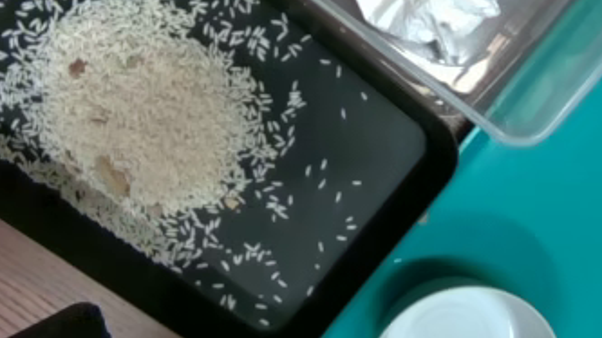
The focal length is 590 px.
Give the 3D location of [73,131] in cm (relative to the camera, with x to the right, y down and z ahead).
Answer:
(-12.9, -2.3, 36.1)

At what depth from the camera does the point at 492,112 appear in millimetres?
341

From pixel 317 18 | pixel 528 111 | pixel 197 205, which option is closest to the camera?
pixel 528 111

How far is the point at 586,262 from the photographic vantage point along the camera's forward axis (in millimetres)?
375

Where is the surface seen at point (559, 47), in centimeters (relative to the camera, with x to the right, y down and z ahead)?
(14.6, -6.8, 31.2)

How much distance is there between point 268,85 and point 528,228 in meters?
0.190

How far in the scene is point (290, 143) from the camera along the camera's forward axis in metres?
0.362

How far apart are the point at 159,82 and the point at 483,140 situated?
19.8cm

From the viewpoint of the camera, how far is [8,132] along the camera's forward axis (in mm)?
364

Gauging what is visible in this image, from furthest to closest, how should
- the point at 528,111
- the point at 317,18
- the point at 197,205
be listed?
the point at 197,205 → the point at 317,18 → the point at 528,111

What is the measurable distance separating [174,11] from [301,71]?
0.079m

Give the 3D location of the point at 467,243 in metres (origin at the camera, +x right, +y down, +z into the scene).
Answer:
(0.108, 0.048, 0.373)

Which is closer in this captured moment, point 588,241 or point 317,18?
point 317,18

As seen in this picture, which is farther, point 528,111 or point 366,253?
point 366,253

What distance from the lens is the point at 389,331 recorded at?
359 mm

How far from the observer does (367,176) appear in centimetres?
36.5

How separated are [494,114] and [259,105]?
0.462ft

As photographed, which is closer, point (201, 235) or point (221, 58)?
point (221, 58)

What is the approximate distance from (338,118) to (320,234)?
74mm

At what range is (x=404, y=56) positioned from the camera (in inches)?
12.89

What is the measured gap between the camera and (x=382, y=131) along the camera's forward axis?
1.179 feet

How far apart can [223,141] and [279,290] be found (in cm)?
10.1

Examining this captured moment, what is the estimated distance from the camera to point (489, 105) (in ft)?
1.126
